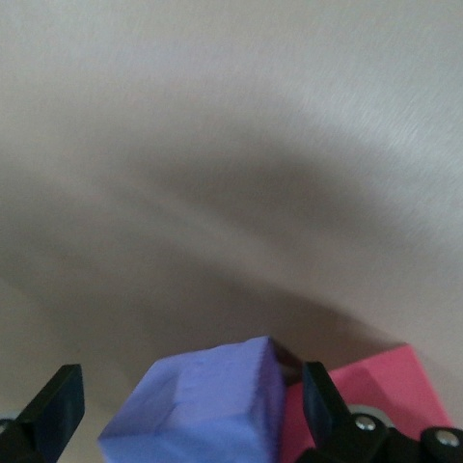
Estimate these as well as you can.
(1) A box must be placed so both the red-pink block at [388, 381] and the purple block at [208, 405] are to its left in the image. Which one should it sit just beside, the red-pink block at [388, 381] or the purple block at [208, 405]?
Solution: The red-pink block.
(2) To drop the red-pink block at [388, 381] out of the shot soonest, which way should the camera pan, left or right?
Solution: Left.
